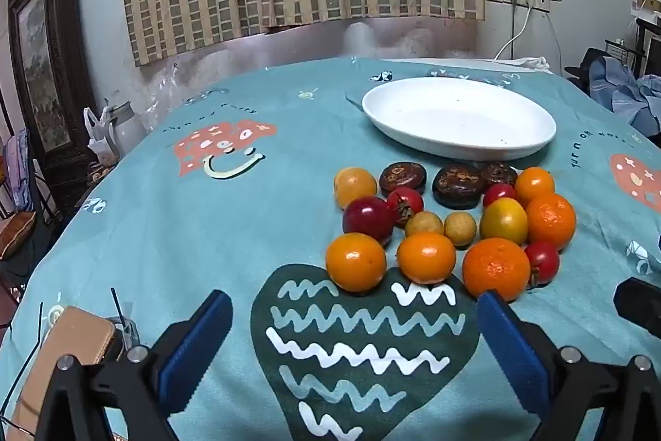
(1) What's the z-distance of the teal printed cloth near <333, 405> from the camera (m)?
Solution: Depth: 0.132 metres.
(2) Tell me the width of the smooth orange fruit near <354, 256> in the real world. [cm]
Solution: I'd put it at 3.7 centimetres.
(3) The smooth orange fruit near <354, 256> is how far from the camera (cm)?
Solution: Roughly 17.9 centimetres from the viewpoint.
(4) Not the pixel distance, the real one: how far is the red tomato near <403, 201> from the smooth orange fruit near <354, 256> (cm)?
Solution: My estimate is 6.8 centimetres.
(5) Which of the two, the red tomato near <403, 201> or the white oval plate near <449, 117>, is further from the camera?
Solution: Looks like the white oval plate.
